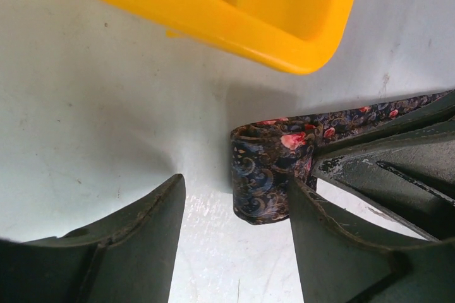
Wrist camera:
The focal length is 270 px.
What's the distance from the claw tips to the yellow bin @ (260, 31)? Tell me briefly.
Distance from the fingertips to the yellow bin @ (260, 31): 8.6 centimeters.

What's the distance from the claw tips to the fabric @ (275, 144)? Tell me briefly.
Distance from the fingertips to the fabric @ (275, 144): 3.1 centimeters.

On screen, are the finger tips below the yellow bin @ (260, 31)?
Yes.

